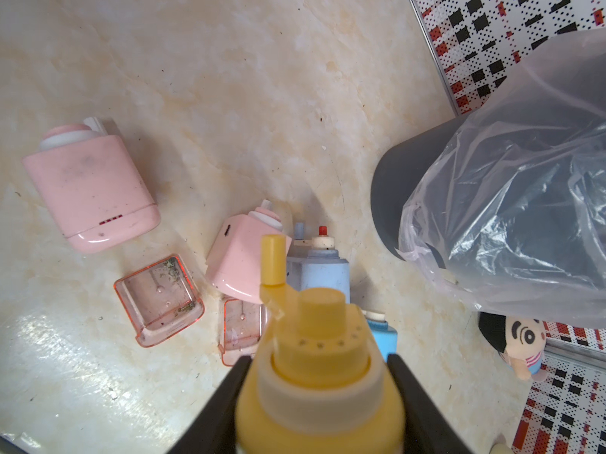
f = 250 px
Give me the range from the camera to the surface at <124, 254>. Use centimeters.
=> Close to 24.7 cm.
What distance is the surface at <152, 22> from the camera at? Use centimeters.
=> Depth: 26.0 cm.
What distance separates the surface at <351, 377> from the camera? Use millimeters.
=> I'd say 62 mm.
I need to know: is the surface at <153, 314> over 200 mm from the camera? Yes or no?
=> Yes.
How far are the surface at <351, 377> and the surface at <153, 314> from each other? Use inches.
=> Best guess: 9.9 in.
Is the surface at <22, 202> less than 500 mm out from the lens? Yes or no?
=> Yes.
